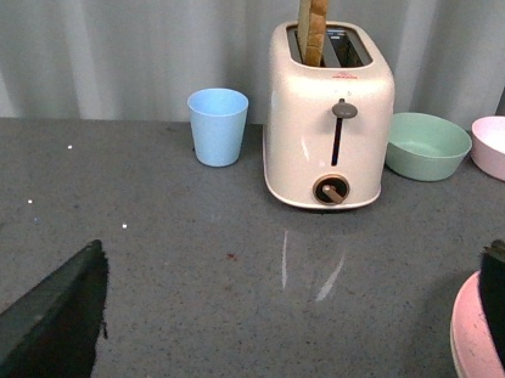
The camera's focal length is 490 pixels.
width across the toaster ... 5.0 inches.
the toaster camera range ... 19.5 inches.
